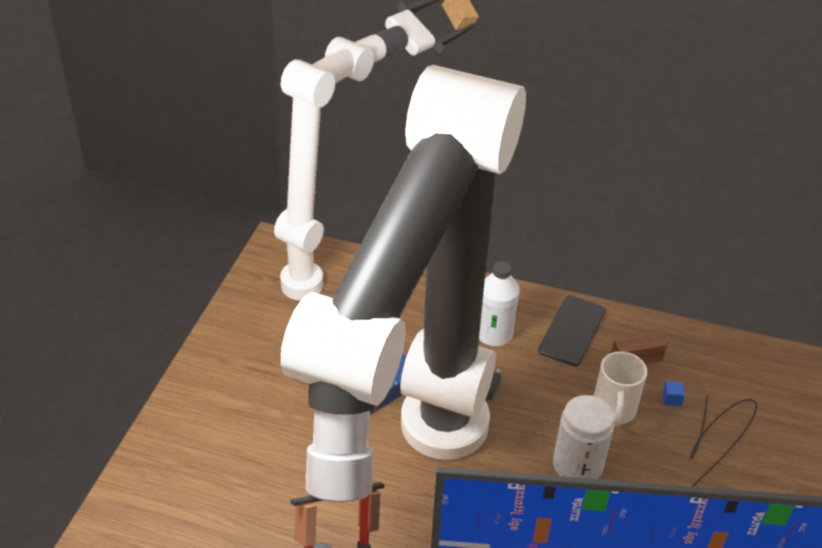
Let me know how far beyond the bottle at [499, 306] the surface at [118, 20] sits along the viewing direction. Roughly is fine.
About 1.1 m
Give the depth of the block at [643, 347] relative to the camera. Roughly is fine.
About 1.8 m
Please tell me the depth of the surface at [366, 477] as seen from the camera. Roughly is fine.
About 1.3 m
